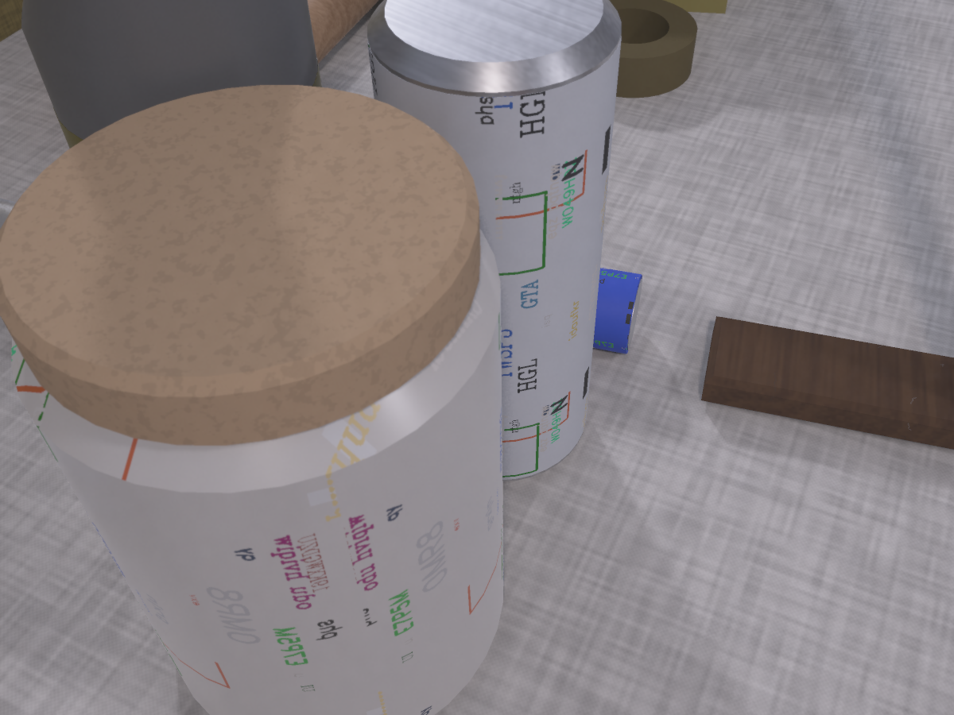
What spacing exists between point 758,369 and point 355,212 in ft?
0.56

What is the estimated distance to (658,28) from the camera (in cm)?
43.0

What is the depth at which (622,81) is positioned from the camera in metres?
0.41

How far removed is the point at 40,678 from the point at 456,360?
0.517 ft

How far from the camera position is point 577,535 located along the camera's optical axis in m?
0.26

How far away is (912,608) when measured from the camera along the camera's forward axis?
0.807 feet

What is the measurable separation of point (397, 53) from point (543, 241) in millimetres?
51

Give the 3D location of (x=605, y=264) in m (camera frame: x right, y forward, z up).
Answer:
(0.046, 0.341, 0.034)

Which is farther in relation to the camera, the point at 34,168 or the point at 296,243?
the point at 34,168

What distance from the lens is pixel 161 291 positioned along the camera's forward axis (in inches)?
5.65

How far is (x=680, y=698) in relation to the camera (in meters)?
0.23

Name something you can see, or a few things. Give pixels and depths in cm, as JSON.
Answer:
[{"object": "jar", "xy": [275, 391], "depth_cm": 13.3}]

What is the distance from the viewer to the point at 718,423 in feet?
0.95

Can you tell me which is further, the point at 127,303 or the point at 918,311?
the point at 918,311

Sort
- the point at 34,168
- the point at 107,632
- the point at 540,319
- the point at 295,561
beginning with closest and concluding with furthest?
the point at 295,561
the point at 540,319
the point at 107,632
the point at 34,168

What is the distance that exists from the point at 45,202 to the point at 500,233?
90 mm

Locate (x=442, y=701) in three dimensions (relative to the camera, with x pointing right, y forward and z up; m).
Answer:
(-0.008, 0.222, -0.081)

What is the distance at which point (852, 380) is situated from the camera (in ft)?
0.93
